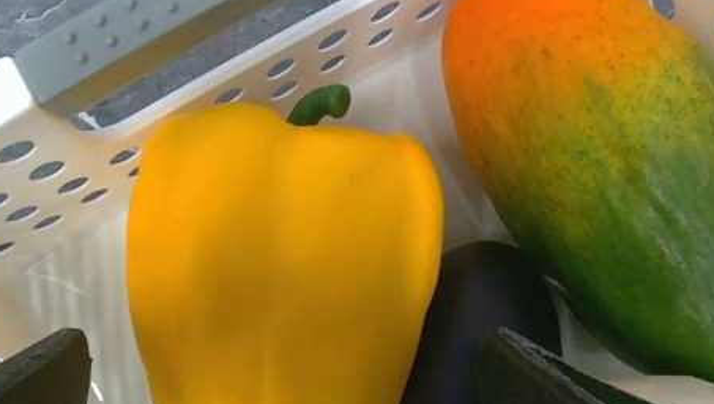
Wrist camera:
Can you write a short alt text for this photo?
A yellow bell pepper, a dark purple item and an orange-and-green fruit sit in a pale plastic basket with holes in its side.
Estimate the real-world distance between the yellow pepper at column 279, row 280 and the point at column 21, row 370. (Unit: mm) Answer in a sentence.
The vector from the yellow pepper at column 279, row 280 to the point at column 21, row 370 has a length of 52 mm.
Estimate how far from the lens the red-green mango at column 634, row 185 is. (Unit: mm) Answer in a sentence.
From the viewpoint of this photo, the red-green mango at column 634, row 185 is 148 mm away.
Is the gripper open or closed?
The gripper is open, with its two dark fingers spread well apart.
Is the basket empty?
No, it holds produce.
